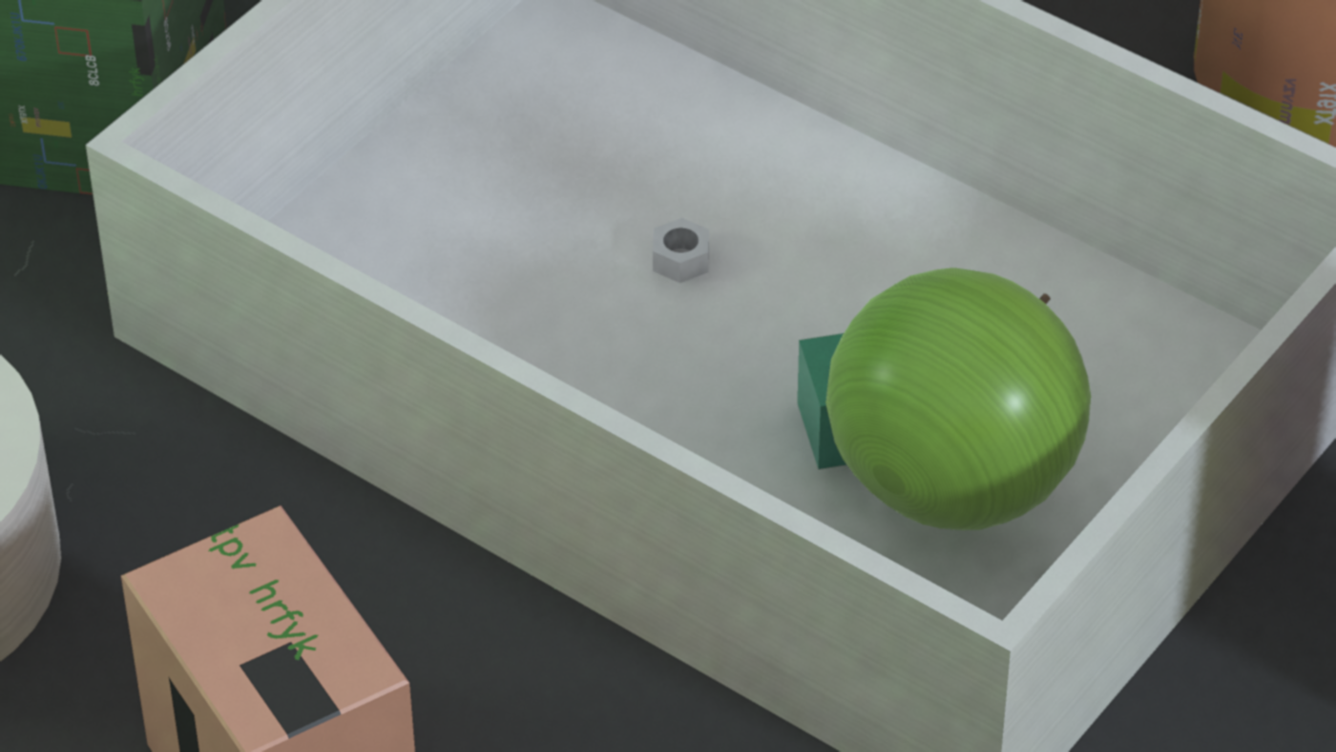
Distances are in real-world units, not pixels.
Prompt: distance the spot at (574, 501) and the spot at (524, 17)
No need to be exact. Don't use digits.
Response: Twenty-four centimetres

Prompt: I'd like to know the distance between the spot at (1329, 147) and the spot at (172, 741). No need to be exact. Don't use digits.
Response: Thirty-five centimetres

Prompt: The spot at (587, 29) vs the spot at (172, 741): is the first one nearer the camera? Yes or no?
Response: No

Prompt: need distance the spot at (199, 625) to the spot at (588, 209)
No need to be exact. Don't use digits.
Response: Twenty-four centimetres

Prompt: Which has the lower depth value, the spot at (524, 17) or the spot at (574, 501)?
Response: The spot at (574, 501)

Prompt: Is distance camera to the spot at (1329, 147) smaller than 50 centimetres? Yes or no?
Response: No

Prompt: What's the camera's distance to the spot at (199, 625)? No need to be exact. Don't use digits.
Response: Ninety-nine centimetres

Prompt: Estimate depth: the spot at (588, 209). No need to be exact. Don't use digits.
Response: One hundred nineteen centimetres

